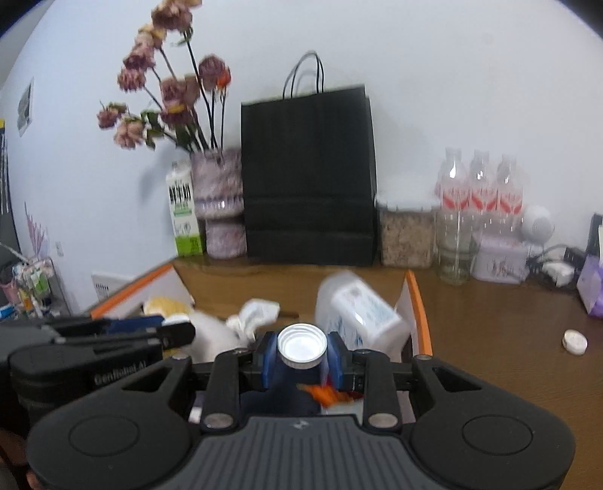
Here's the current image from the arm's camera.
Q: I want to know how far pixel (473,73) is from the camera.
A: ~382 millimeters
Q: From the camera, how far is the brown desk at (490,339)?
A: ~275 millimeters
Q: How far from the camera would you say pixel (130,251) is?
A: ~897 millimeters
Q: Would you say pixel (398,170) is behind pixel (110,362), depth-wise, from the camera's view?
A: Yes
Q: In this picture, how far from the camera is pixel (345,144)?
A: ~437 millimeters
